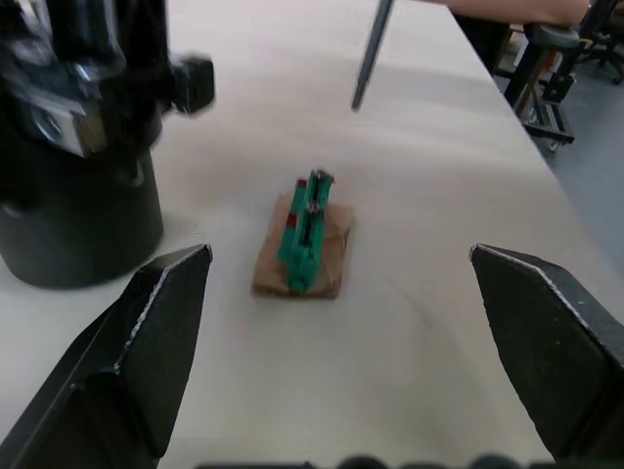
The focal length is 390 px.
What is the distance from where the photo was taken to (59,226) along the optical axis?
0.099m

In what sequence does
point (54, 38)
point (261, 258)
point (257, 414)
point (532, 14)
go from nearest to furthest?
point (54, 38) → point (257, 414) → point (261, 258) → point (532, 14)

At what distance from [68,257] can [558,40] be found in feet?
2.849

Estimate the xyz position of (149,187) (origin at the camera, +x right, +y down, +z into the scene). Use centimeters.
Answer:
(-4.9, -1.4, 11.6)

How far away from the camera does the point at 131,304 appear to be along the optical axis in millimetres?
68

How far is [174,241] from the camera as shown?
0.137 meters

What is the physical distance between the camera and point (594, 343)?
0.199ft

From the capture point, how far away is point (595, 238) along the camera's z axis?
0.536 feet

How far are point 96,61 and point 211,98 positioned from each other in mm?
31

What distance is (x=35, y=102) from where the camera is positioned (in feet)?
0.244

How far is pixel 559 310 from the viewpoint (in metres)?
0.068

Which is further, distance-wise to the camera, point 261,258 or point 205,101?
point 261,258

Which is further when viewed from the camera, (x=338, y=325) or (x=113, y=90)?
(x=338, y=325)

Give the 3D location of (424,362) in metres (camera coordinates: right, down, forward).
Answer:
(0.032, 0.036, 0.110)

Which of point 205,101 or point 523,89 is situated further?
point 523,89

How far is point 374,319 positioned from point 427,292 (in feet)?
0.078

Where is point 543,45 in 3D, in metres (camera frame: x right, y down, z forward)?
(0.434, -0.355, 0.719)

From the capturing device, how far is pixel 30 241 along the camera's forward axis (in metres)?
0.101

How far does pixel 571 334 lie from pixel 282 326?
0.073 meters

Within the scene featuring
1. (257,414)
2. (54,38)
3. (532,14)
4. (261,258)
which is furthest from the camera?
(532,14)

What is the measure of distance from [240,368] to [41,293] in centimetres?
6.5

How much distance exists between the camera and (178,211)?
0.149m

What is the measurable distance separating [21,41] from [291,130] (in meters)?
0.143
